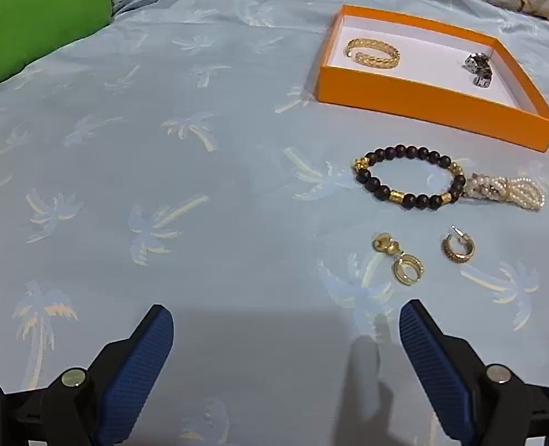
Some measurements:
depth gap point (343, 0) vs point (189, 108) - 5 inches
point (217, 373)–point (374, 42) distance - 14 inches
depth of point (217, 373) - 5 inches
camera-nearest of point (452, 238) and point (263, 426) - point (263, 426)
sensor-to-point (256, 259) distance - 6 inches
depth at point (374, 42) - 13 inches
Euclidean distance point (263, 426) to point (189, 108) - 9 inches
